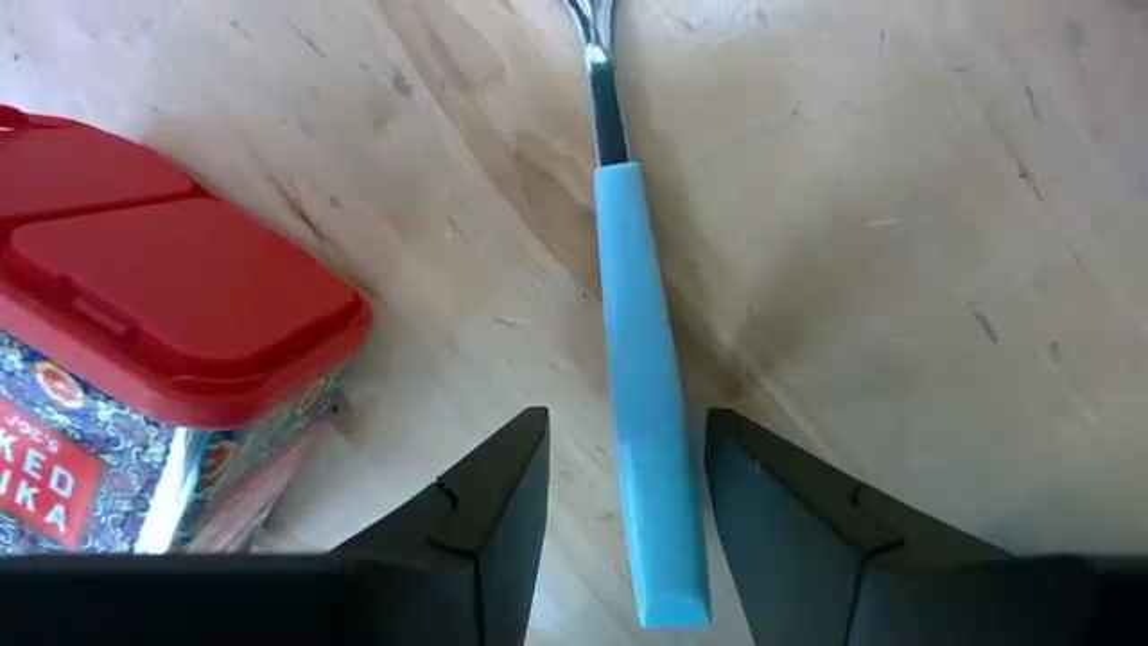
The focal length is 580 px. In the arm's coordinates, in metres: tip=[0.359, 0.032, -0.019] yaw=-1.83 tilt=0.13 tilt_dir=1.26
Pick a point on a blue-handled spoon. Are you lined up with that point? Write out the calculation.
Blue-handled spoon: at (641, 433)
Spot straight below the gripper: (632, 430)
Error right in the image ≈ 0.001 m
Error up in the image ≈ 0.007 m
Image right, in the arm's axes = (cos(yaw), sin(yaw)) = (cos(-1.83), sin(-1.83)) = (-0.256, -0.967)
Image up, in the arm's axes = (-sin(yaw), cos(yaw)) = (0.967, -0.256)
Move = error right * image right + error up * image up = 0.001 * (-0.256, -0.967) + 0.007 * (0.967, -0.256) = (0.007, -0.003) m
New position = tip + move = (0.359, 0.032) + (0.007, -0.003) = (0.366, 0.029) m
Distance to move = sqrt(0.007^2 + (-0.003)^2) = 0.008 m
Lined up (within 0.02 m)? 0.008 < 0.02, so yes
